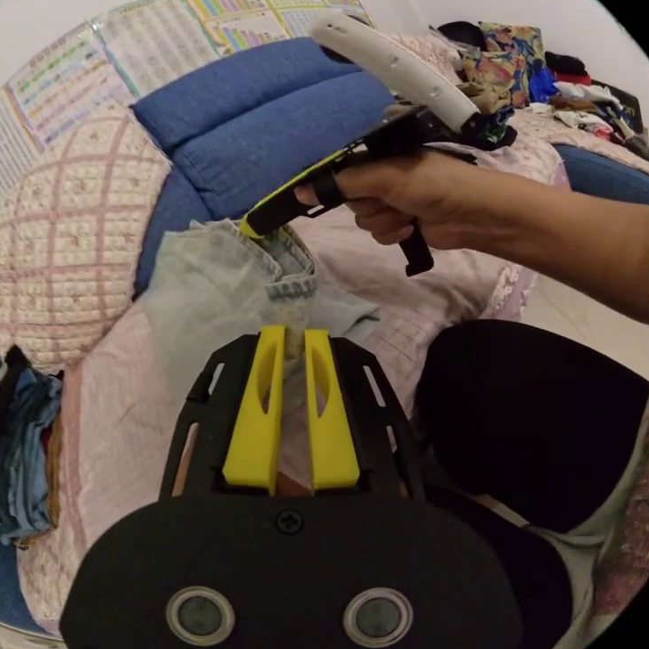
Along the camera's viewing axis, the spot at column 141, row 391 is 20.2in out.
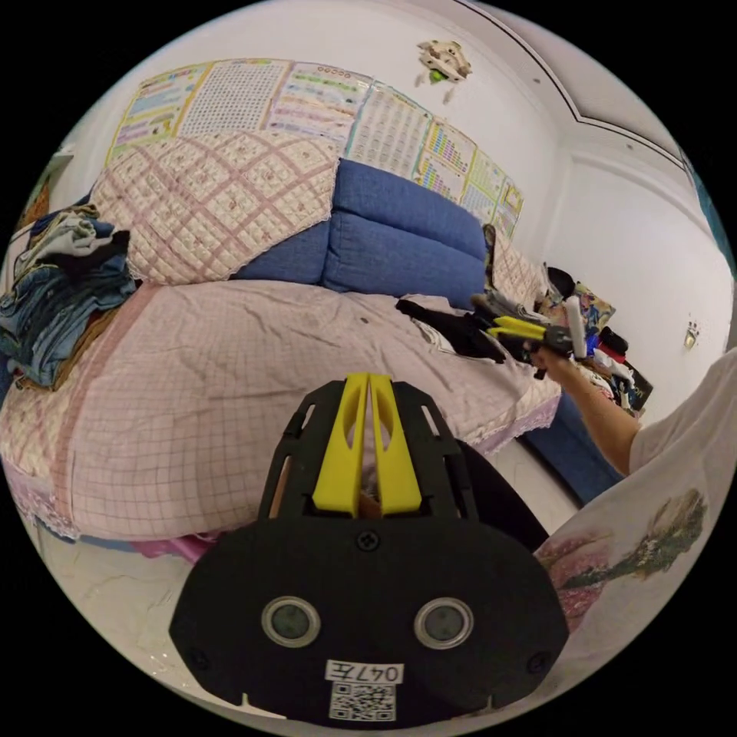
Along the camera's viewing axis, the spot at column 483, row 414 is 25.4in out.
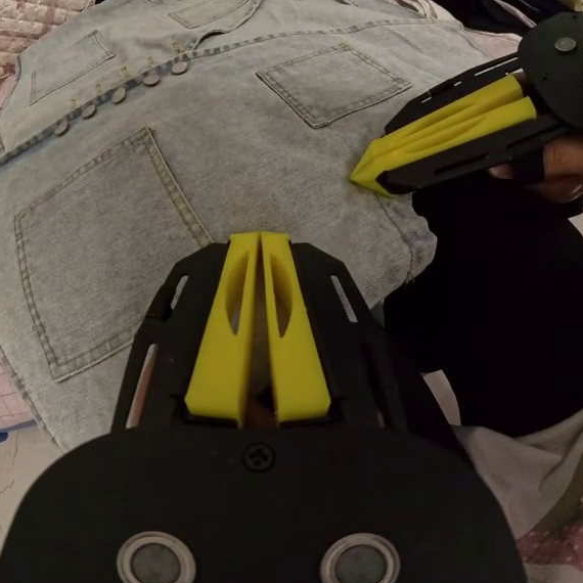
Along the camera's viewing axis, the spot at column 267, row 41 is 16.3in out.
